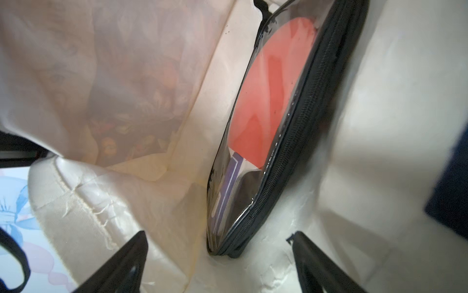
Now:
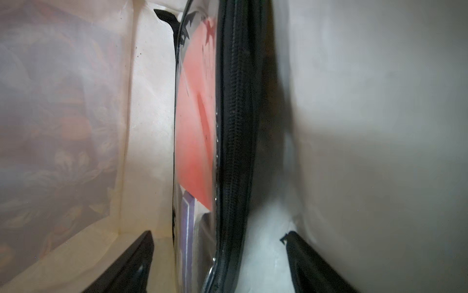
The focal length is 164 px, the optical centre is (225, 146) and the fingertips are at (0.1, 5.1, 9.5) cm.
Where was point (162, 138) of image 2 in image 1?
[221, 107]
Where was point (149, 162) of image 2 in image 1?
[205, 123]
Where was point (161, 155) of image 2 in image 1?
[216, 121]
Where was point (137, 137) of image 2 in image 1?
[203, 99]
